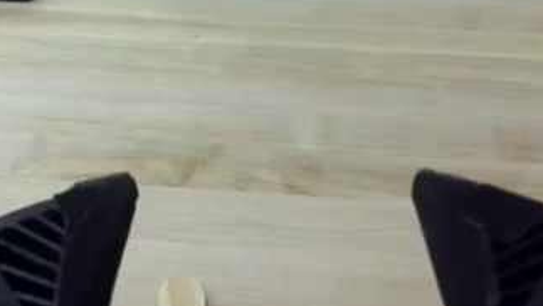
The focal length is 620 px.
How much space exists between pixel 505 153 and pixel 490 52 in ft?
0.45

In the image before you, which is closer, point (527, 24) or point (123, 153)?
point (123, 153)

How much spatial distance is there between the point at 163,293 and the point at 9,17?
14.43 inches

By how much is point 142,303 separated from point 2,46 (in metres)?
0.31

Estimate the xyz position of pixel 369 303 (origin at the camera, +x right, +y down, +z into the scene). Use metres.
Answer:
(0.054, 0.083, 0.342)

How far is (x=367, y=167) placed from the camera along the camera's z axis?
0.42 metres

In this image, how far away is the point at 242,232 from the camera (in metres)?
0.38

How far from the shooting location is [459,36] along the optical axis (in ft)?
1.83

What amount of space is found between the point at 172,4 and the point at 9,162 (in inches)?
9.72

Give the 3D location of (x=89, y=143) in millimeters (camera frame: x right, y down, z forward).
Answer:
(-131, -7, 442)

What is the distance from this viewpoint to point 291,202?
399 mm

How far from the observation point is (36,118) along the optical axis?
0.46 meters

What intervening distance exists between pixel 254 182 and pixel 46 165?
0.14m

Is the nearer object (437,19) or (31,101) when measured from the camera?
(31,101)

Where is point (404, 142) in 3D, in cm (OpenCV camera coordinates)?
(9.6, -0.8, 44.6)

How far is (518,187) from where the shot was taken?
1.353 feet

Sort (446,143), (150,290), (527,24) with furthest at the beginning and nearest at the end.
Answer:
(527,24) → (446,143) → (150,290)

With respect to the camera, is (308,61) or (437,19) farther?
(437,19)

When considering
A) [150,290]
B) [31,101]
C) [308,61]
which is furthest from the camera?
[308,61]

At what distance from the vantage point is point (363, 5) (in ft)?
1.98

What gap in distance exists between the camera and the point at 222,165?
426mm

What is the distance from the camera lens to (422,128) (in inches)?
18.03

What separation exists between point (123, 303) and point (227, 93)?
20.4cm
